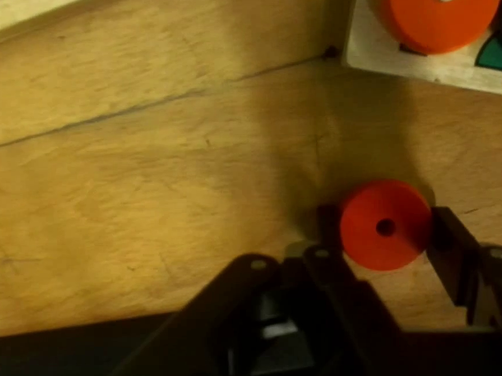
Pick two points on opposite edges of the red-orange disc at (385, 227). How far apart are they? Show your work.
Actual span ≈ 3.5 cm
Edge pixels: (385, 180), (385, 270)
Apparent span = 270 - 180 = 90 px
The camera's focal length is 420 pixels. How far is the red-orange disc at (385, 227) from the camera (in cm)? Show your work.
Depth = focal length * actual span / apparent span = 420 * 3.5 / 90 = 16.3 cm
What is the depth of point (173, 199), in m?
0.166
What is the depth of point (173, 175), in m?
0.163
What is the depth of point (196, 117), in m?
0.159
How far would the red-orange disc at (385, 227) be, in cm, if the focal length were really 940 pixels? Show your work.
Depth = focal length * actual span / apparent span = 940 * 3.5 / 90 = 36.6 cm
